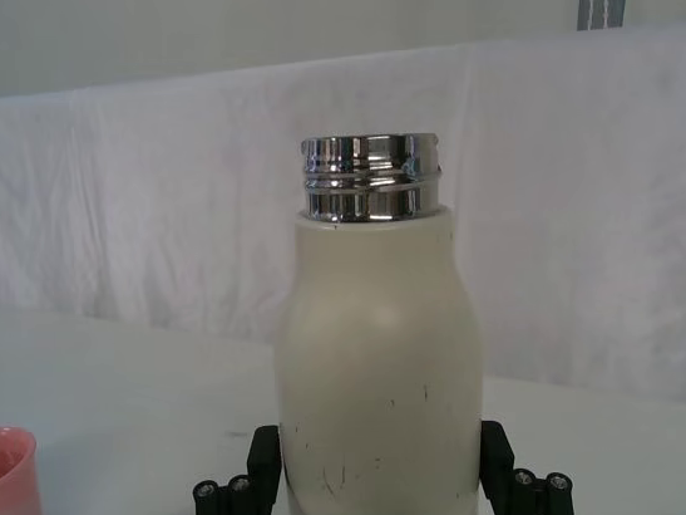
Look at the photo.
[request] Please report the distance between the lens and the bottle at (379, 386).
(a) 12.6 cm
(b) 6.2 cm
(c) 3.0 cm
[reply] (a) 12.6 cm
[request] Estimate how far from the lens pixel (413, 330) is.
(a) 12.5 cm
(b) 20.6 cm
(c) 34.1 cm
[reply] (a) 12.5 cm
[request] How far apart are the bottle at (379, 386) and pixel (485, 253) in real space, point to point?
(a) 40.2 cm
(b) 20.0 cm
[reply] (a) 40.2 cm
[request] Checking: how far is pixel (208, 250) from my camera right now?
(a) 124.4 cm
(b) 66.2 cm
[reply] (b) 66.2 cm
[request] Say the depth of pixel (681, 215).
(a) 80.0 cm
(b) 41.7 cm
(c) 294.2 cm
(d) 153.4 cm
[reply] (b) 41.7 cm
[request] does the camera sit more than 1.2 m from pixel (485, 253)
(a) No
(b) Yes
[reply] (a) No
